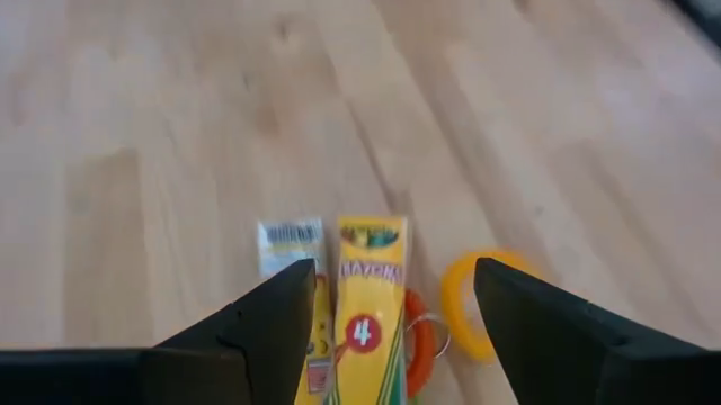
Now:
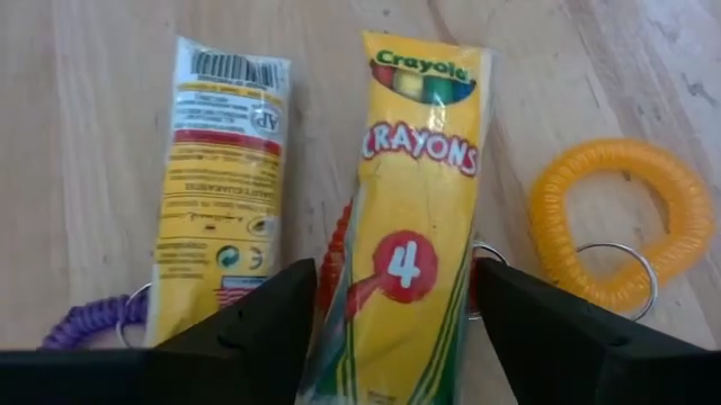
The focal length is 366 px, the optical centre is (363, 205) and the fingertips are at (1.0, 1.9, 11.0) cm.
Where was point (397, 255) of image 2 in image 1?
[358, 327]
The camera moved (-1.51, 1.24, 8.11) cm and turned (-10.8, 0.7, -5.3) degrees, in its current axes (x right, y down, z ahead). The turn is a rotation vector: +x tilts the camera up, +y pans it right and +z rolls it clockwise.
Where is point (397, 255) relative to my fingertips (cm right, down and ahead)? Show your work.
Match in image 1: (358, 327)
Lens distortion: small
With the camera's turn undone = (358, 327) rotated by (10.8, -0.7, 5.3) degrees = (346, 253)
Shift in x = 346 - 397 = -51 px
Pixels from centre = 346 - 363 = -17 px
Depth = (focal length · move right - pixels from centre · move ahead) / shift = (366 · (-1.51) - (-17) · 8.11) / (-51) = (-552.66 - (-137.87)) / (-51) = -414.79 / (-51) = 8.1 cm
Right of the camera = (x - centre x) · depth / focal length = (397 - 363) · 8.1 / 366 = 0.8 cm
Down from the camera = (y - centre y) · depth / focal length = (255 - 205) · 8.1 / 366 = 1.1 cm
From the fingertips = (right, down, depth) - fingertips = (0.8, 1.1, 8.1) - (1.0, 1.9, 11.0) = (-0.2, -0.8, -2.9) cm
Between the fingers? maybe
